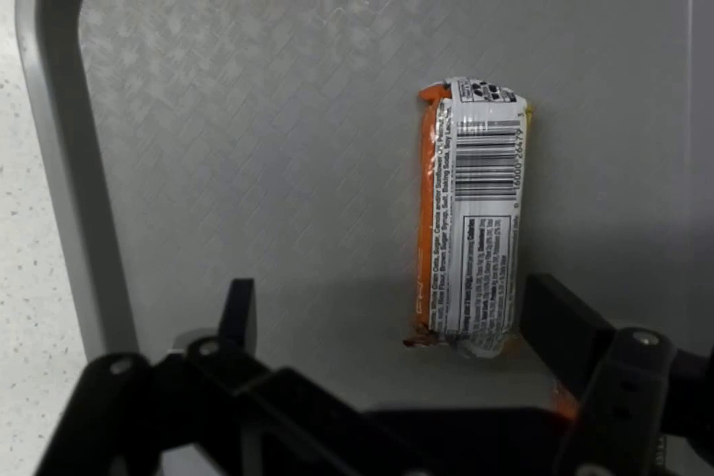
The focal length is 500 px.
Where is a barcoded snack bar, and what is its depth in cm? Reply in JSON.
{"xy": [477, 114], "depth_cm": 19.9}
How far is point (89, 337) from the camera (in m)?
0.24
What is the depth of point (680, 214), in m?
0.23
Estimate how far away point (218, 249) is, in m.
0.24
